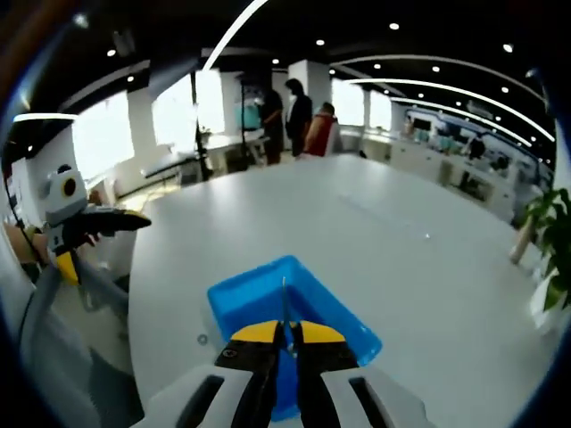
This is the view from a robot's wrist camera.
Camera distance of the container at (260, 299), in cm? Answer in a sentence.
The distance from the camera to the container at (260, 299) is 24.9 centimeters.
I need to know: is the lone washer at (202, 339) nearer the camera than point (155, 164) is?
Yes
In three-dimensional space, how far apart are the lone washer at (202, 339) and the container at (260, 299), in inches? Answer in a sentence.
The actual distance between the lone washer at (202, 339) and the container at (260, 299) is close to 3.9 inches.
